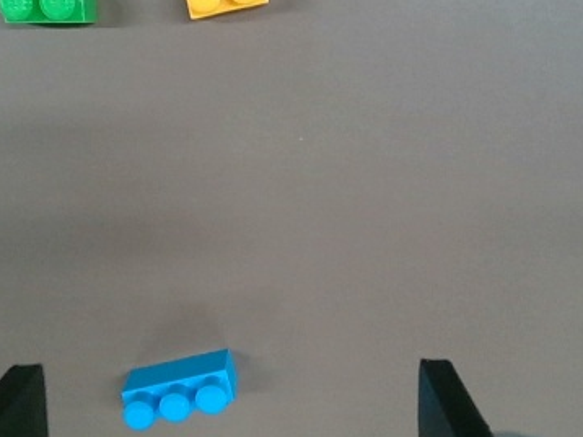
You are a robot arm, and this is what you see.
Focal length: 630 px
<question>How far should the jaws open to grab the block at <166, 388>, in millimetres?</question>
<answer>about 52 millimeters</answer>
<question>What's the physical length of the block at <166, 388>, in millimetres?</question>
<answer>about 95 millimeters</answer>
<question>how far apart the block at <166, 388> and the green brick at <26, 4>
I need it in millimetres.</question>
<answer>about 337 millimeters</answer>
